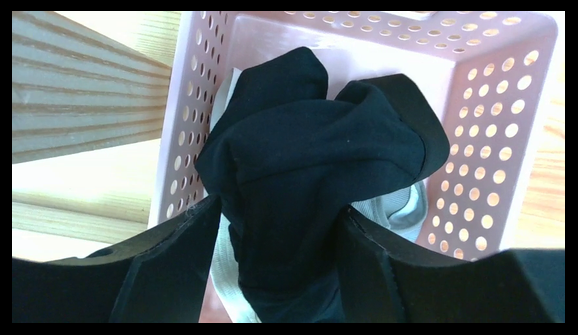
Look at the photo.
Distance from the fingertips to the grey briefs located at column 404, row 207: 5 inches.
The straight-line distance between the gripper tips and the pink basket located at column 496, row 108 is 6 inches.
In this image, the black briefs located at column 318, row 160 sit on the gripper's right.
